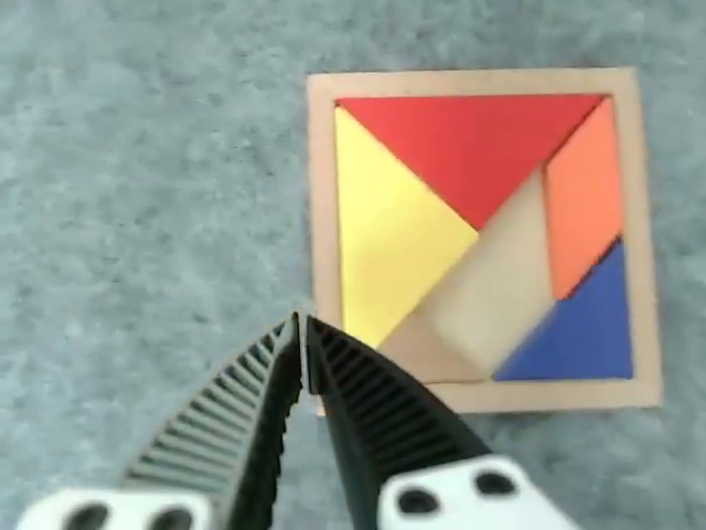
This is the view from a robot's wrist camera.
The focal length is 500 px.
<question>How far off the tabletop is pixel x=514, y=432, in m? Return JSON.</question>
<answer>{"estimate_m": 0.00}</answer>
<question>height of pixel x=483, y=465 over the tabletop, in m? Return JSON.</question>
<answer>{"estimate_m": 0.11}</answer>
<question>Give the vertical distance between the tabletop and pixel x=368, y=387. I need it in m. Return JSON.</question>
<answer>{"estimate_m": 0.08}</answer>
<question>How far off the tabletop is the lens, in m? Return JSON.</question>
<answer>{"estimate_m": 0.18}</answer>
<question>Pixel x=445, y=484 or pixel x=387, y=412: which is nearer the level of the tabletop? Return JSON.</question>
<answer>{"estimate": "pixel x=387, y=412"}</answer>
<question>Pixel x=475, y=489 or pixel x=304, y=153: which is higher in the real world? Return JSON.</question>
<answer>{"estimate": "pixel x=475, y=489"}</answer>
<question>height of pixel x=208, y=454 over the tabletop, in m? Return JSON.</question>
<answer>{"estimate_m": 0.10}</answer>
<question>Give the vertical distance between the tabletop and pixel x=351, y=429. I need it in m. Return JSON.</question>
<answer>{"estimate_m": 0.09}</answer>
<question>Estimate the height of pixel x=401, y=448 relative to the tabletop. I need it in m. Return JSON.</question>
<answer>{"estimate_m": 0.10}</answer>
